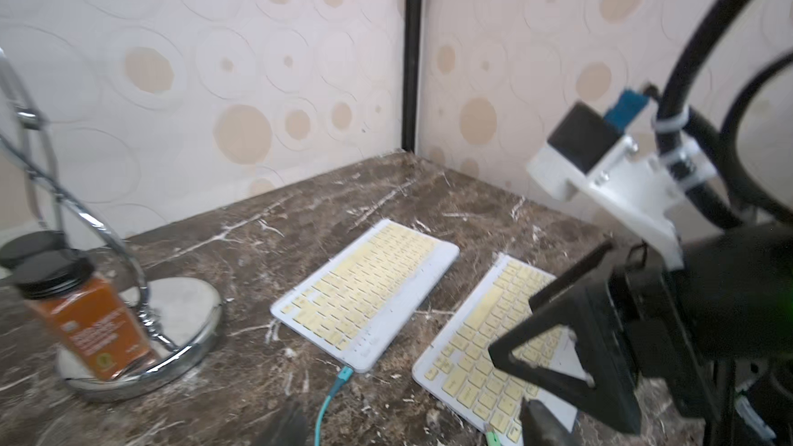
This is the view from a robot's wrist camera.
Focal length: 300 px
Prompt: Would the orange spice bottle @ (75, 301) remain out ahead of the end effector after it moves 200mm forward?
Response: nope

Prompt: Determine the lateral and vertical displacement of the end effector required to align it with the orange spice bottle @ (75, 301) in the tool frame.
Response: 26.0cm left; 5.4cm down

